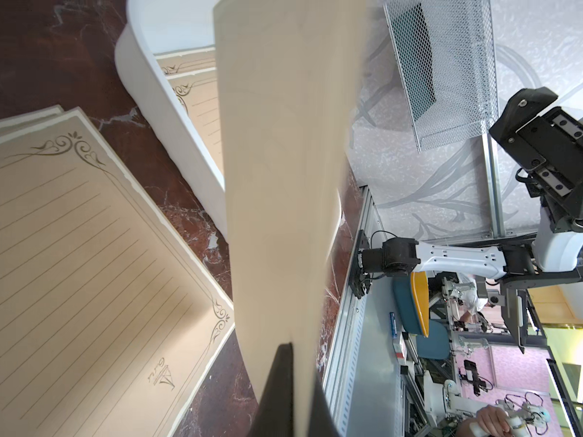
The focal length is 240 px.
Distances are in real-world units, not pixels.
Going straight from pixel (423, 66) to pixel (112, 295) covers 72.9 centimeters.
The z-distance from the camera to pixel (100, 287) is 20.4 centimeters.
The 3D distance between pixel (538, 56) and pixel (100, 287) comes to 92.2 centimeters.
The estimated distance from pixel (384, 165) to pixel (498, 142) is 53.2 centimeters.
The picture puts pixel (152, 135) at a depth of 26.0 centimeters.
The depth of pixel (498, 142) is 32.1 centimeters.
